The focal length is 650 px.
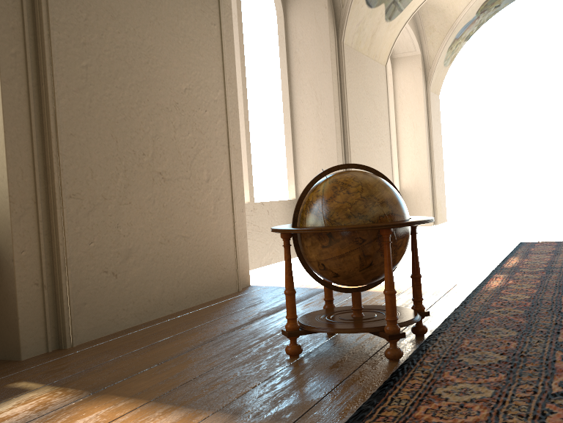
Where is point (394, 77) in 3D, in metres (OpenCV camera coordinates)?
(3.51, -4.14, 19.96)

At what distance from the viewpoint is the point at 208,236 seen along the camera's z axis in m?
8.04

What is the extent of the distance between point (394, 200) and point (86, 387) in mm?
2543

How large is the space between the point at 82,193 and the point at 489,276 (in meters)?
5.06

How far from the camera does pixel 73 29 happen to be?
6.11 meters

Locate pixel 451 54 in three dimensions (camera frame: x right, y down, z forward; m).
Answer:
(5.40, -4.98, 20.47)

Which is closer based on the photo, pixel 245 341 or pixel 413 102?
pixel 245 341

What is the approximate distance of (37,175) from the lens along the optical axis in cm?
572

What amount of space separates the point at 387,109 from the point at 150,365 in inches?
462

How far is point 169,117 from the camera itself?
742 cm

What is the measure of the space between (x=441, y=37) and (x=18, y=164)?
632 inches

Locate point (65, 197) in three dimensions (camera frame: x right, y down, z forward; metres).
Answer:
(-1.93, -0.12, 5.89)

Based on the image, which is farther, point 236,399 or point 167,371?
point 167,371

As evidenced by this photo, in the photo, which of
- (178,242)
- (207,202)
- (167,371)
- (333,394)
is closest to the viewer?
(333,394)

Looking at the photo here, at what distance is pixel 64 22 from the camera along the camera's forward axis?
6002 mm

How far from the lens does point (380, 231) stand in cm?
459

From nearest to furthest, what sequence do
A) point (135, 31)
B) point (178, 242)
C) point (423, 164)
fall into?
1. point (135, 31)
2. point (178, 242)
3. point (423, 164)

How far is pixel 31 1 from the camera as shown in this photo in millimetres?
5779

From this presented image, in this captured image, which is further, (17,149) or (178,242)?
(178,242)

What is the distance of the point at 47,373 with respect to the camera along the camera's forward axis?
5002mm

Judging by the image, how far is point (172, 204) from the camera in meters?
7.39

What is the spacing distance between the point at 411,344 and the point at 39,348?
10.4ft

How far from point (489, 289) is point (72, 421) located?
16.0 ft
